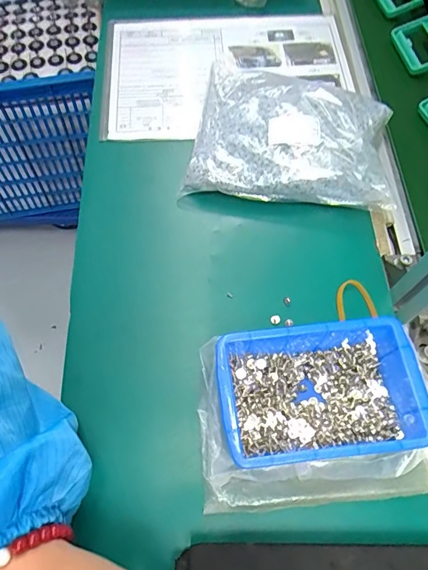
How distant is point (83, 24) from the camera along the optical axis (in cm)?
95.4

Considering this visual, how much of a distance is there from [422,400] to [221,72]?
420 millimetres

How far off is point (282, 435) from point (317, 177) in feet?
0.814

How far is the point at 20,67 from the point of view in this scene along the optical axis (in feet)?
2.921

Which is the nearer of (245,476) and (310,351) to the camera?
(245,476)

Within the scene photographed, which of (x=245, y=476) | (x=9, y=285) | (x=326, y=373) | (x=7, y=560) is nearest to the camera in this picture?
(x=7, y=560)

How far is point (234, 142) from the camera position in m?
0.438

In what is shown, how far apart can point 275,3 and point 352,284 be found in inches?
17.14

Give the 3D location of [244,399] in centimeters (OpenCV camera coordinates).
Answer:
(2.5, 9.3, 32.9)

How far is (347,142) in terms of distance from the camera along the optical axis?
41.6 cm

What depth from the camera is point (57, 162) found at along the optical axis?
99.7 centimetres

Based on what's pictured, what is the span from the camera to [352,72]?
1.777ft

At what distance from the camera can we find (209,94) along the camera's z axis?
48.6cm

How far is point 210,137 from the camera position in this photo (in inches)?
17.53

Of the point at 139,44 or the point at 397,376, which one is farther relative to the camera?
the point at 139,44

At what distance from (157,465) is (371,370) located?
0.685 ft

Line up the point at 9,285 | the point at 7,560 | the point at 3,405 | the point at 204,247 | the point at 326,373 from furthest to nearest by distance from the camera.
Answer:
the point at 9,285, the point at 204,247, the point at 326,373, the point at 3,405, the point at 7,560

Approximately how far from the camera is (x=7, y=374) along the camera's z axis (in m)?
0.293

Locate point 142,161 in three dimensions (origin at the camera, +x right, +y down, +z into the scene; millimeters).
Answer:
(-79, -136, 462)

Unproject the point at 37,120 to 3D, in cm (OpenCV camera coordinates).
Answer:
(-37.7, -34.9, 88.3)

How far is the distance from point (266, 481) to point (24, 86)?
820 mm

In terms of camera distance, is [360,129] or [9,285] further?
[9,285]

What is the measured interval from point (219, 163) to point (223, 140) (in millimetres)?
28
